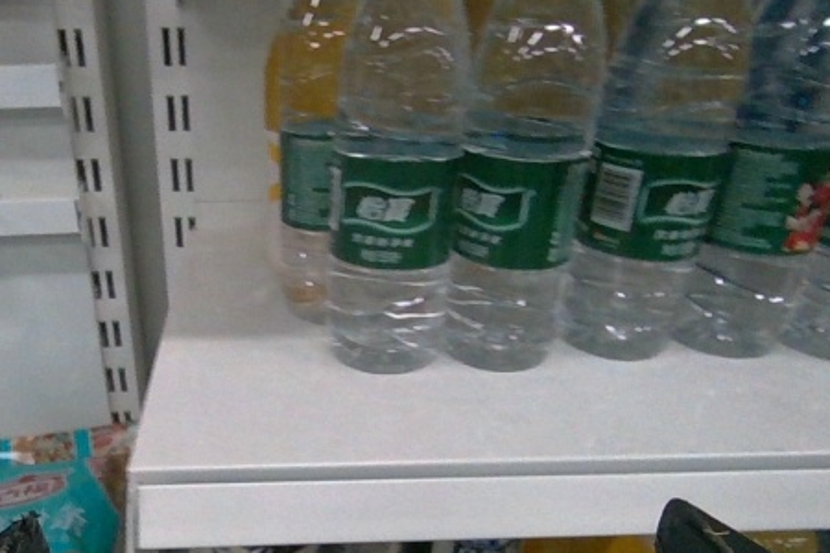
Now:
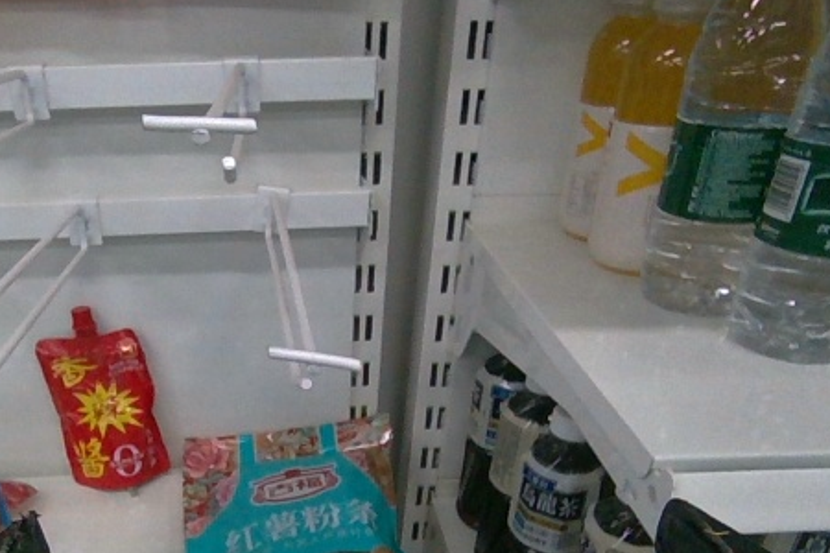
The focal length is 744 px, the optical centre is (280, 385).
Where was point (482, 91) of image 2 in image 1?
[185, 97]
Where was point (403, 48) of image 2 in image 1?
[103, 56]
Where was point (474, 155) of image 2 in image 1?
[189, 161]
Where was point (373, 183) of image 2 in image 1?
[94, 190]
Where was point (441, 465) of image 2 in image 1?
hidden
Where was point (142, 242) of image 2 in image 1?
out of view
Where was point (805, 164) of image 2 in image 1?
[338, 173]
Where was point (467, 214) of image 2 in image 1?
[192, 220]
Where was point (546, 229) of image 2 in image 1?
[264, 236]
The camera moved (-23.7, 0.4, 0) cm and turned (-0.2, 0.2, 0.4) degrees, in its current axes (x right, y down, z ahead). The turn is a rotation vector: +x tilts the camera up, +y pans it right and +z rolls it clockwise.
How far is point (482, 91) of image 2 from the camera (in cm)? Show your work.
Same point in image 1: (185, 97)
Lens distortion: small
With the camera's turn undone = (185, 97) rotated by (0.2, -0.2, -0.4) degrees = (180, 95)
Disparity in x = 180 - 482 = -302 px
Pixels from centre = 180 - 280 = -100 px
Depth = (focal length * move right - pixels from centre * move ahead) / disparity = (744 * (-23.7) - (-100) * 0) / (-302) = (-17632.8 - 0) / (-302) = -17632.8 / (-302) = 58.4 cm
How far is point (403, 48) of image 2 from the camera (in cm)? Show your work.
Same point in image 1: (103, 56)
Lens distortion: small
With the camera's turn undone = (103, 56) rotated by (0.2, -0.2, -0.4) degrees = (98, 54)
Disparity in x = 98 - 403 = -305 px
Pixels from centre = 98 - 280 = -182 px
Depth = (focal length * move right - pixels from centre * move ahead) / disparity = (744 * (-23.7) - (-182) * 0) / (-305) = (-17632.8 - 0) / (-305) = -17632.8 / (-305) = 57.8 cm
